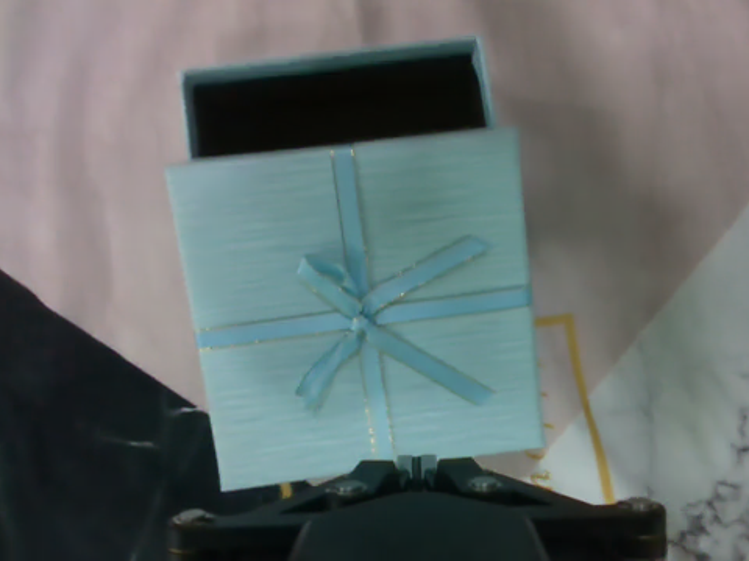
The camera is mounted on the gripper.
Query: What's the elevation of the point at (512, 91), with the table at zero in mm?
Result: 0 mm
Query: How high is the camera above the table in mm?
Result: 393 mm
